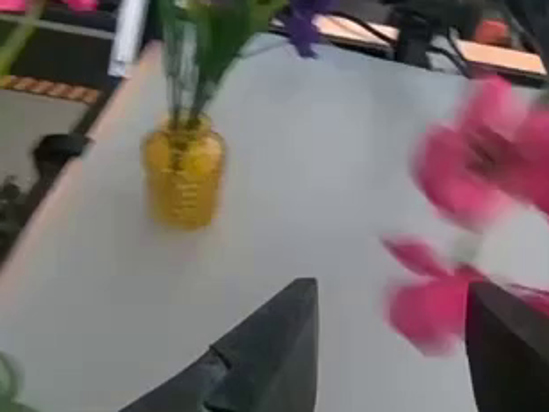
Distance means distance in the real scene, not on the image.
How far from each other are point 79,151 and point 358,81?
378mm

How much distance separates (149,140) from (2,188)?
0.125m

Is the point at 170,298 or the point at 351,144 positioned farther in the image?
the point at 351,144

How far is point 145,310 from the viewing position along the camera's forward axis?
479mm

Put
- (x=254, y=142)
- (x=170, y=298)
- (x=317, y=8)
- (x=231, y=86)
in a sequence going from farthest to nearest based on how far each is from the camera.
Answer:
1. (x=231, y=86)
2. (x=254, y=142)
3. (x=170, y=298)
4. (x=317, y=8)

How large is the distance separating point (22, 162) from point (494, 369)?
1.954ft

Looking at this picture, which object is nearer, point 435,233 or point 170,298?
point 170,298

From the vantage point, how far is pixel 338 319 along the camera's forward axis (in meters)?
0.486

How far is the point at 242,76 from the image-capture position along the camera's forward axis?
77.3 cm

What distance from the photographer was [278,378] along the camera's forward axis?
0.068 metres

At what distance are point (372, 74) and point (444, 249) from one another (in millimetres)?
342

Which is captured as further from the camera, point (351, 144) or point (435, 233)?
point (351, 144)

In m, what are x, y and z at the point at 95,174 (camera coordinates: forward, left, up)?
(0.599, 0.175, 0.031)

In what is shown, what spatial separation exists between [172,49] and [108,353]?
0.760ft

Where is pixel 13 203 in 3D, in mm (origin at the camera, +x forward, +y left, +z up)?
(516, 218, 3)

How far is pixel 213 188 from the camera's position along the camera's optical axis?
1.772 ft

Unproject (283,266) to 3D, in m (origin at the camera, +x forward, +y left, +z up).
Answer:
(0.527, -0.010, -0.054)

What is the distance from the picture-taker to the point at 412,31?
31.65 inches

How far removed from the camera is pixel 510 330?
0.263 ft

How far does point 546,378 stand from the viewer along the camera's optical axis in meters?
0.069

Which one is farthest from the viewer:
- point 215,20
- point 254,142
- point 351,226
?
point 254,142

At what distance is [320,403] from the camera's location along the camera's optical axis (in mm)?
426

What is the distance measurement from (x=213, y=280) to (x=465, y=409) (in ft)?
0.760
